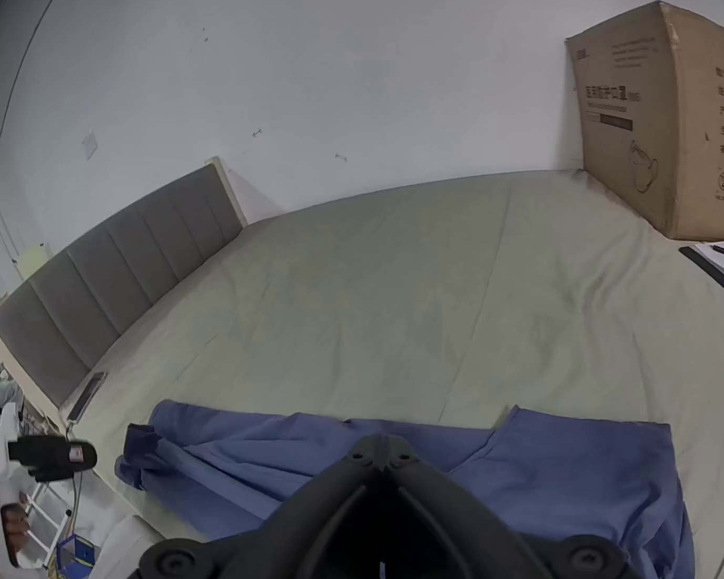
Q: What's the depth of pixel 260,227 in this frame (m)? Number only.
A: 1.234
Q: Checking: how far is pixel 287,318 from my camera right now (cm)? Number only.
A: 52.8
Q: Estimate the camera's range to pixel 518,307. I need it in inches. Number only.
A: 14.8
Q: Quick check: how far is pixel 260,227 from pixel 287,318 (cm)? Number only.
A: 83.2
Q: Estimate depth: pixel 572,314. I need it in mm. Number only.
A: 330
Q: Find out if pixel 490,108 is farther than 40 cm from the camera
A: Yes
